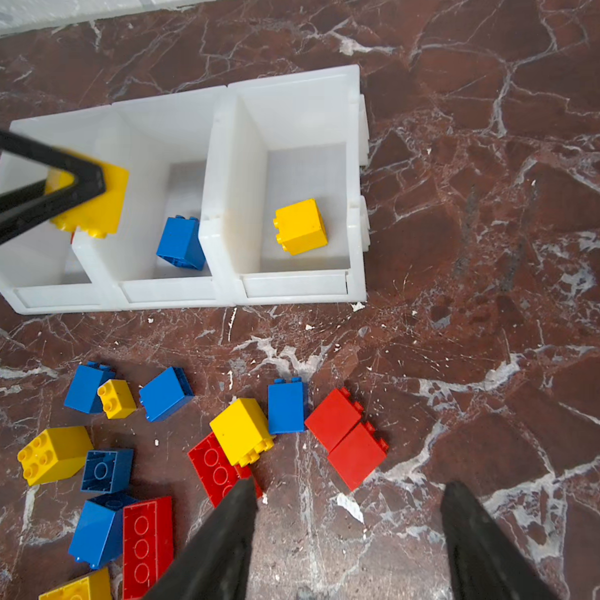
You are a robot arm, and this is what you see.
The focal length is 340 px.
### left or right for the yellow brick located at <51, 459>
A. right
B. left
B

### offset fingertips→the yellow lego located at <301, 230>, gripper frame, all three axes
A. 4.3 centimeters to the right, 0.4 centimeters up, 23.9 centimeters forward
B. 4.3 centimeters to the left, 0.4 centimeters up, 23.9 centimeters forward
B

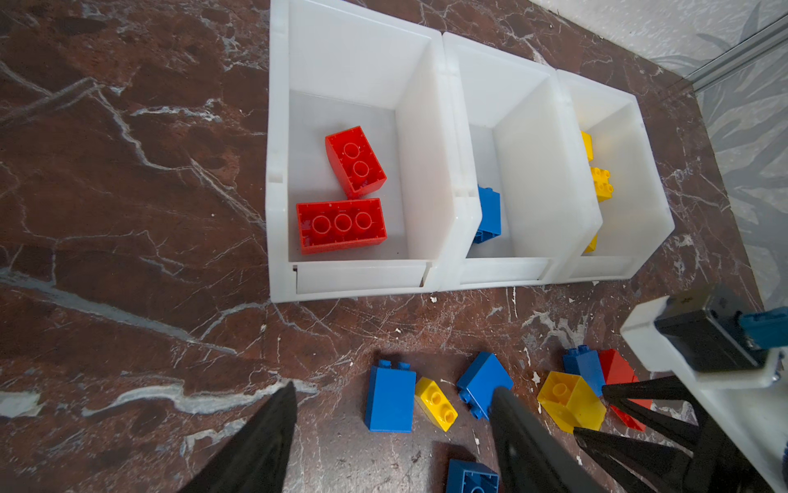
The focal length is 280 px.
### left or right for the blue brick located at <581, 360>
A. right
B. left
A

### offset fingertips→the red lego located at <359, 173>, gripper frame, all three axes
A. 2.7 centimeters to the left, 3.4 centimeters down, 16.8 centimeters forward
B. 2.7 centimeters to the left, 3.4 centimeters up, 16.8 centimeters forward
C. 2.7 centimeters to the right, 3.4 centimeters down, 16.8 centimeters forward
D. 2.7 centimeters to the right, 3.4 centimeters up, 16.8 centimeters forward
B

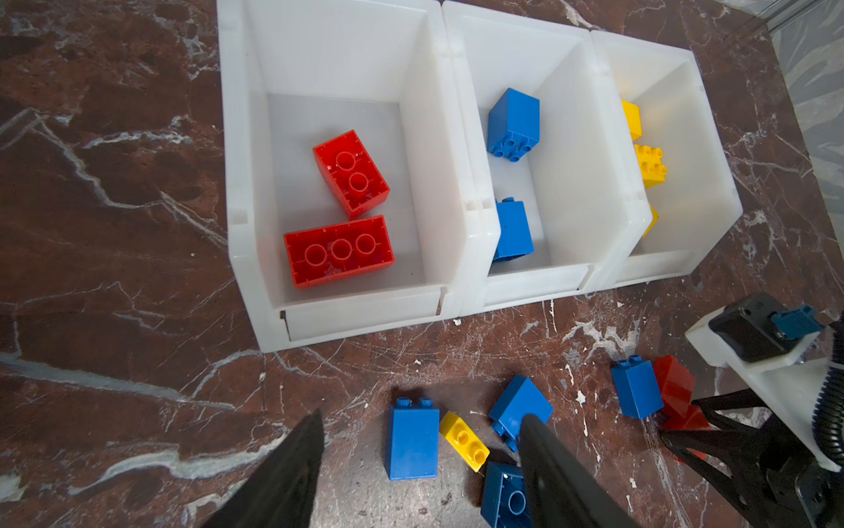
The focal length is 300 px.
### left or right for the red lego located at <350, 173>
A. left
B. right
A

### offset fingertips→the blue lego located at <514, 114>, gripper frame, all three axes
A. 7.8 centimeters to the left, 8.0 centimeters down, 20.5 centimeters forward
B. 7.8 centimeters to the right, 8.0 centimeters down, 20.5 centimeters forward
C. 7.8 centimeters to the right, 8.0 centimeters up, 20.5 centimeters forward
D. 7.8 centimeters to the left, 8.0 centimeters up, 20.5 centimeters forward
C

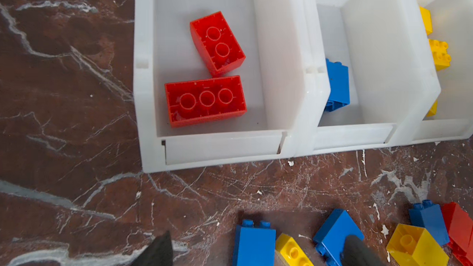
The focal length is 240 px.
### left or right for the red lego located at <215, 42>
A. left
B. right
A

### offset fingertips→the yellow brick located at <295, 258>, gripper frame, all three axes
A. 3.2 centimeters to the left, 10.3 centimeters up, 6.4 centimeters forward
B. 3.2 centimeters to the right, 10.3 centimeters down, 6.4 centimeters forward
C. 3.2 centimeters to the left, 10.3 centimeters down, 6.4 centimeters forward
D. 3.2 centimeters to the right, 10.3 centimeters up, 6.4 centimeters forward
B

